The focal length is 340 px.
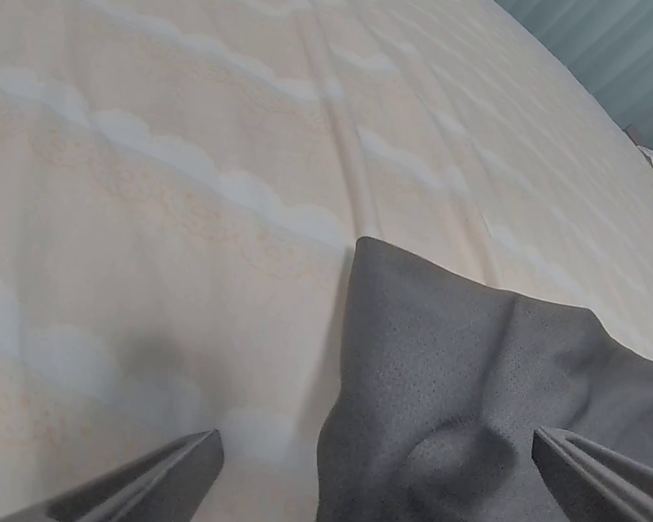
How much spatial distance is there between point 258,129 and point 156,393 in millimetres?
106

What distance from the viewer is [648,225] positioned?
46.7cm

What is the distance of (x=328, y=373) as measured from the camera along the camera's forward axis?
10.3cm

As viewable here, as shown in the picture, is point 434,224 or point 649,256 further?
point 649,256

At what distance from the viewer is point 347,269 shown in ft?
0.408

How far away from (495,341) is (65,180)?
160 millimetres

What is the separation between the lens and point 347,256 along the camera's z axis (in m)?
0.127

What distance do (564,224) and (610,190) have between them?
0.275 m

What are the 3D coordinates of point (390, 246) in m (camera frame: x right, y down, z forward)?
(0.023, -0.005, 0.124)

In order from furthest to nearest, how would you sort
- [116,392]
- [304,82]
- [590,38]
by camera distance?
1. [590,38]
2. [304,82]
3. [116,392]

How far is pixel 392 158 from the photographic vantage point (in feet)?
0.550

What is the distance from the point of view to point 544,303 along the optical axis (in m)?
0.141

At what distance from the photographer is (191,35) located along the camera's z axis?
0.148 m

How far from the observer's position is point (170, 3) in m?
0.154

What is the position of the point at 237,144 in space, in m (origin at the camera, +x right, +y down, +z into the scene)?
(-0.036, -0.045, 0.129)

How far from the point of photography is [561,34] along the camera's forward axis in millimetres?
1032

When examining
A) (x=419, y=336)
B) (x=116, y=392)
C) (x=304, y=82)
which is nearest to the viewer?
(x=116, y=392)

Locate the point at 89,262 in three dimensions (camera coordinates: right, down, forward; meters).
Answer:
(-0.068, 0.000, 0.088)

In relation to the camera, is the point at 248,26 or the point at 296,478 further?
the point at 248,26

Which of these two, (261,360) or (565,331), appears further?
(565,331)

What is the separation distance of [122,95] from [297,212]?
0.278 ft

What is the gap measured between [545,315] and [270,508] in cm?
13.6

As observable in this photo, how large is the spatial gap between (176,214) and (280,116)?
0.070m
